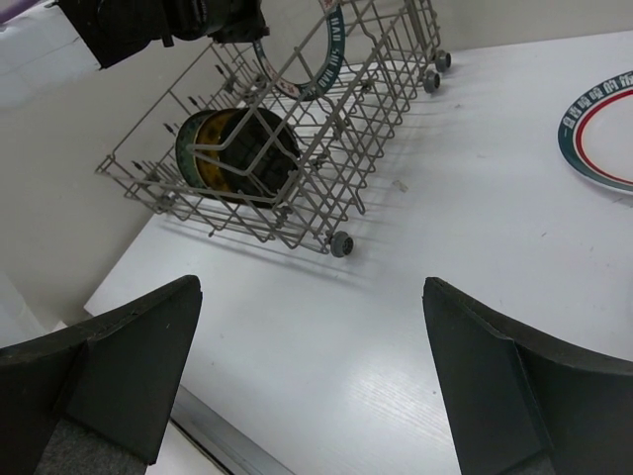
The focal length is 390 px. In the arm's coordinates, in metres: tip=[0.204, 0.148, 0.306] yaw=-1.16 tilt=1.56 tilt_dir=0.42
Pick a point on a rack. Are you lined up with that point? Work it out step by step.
Rack: pixel (341, 168)
Spot straight below the gripper: (468, 437)
Error right in the image: about -0.093 m
Error up in the image: about 0.358 m
Image right, in the arm's axes = (cos(yaw), sin(yaw)) = (cos(-1.16), sin(-1.16)) = (0.399, -0.917)
Image up, in the arm's axes = (-sin(yaw), cos(yaw)) = (0.917, 0.399)
Move = error right * image right + error up * image up = -0.093 * (0.399, -0.917) + 0.358 * (0.917, 0.399) = (0.291, 0.228) m
New position = tip + move = (0.204, 0.148) + (0.291, 0.228) = (0.495, 0.376) m
Length of the move = sqrt(0.291^2 + 0.228^2) = 0.370 m
Lined up (within 0.02 m)? 0.370 >= 0.02, so no
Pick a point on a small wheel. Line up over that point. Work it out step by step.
Small wheel: pixel (341, 244)
Spot straight below the gripper: (468, 437)
Error right in the image: about -0.103 m
Error up in the image: about 0.229 m
Image right, in the arm's axes = (cos(yaw), sin(yaw)) = (cos(-1.16), sin(-1.16)) = (0.399, -0.917)
Image up, in the arm's axes = (-sin(yaw), cos(yaw)) = (0.917, 0.399)
Move = error right * image right + error up * image up = -0.103 * (0.399, -0.917) + 0.229 * (0.917, 0.399) = (0.169, 0.186) m
New position = tip + move = (0.204, 0.148) + (0.169, 0.186) = (0.373, 0.334) m
Length of the move = sqrt(0.169^2 + 0.186^2) = 0.251 m
Lined up already (within 0.02 m)? 0.251 >= 0.02, so no
